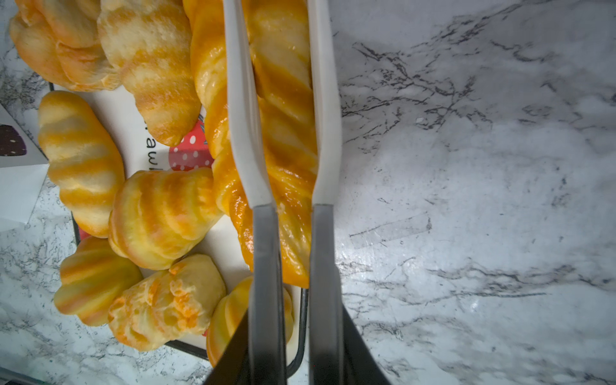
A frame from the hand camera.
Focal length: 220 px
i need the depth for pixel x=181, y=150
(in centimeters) 19.9 centimeters
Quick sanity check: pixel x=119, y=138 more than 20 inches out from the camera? Nope
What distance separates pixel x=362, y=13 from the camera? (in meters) 0.143 meters
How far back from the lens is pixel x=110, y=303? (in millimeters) 212 millimeters
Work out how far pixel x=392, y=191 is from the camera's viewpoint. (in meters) 0.158 meters
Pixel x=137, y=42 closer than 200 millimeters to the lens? Yep
